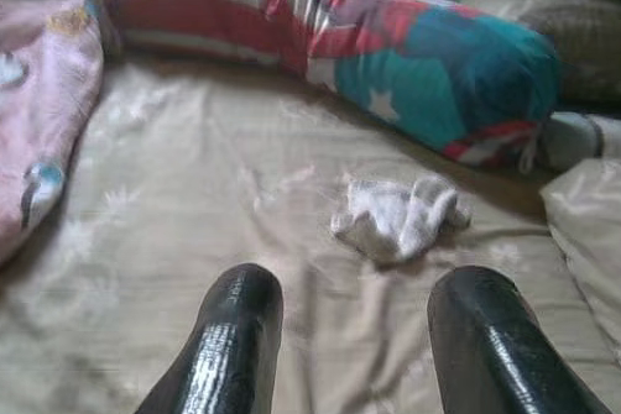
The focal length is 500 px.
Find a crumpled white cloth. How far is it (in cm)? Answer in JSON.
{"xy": [402, 216], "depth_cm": 64.8}
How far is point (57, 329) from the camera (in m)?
0.480
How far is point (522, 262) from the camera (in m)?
0.635
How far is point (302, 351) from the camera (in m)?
0.494
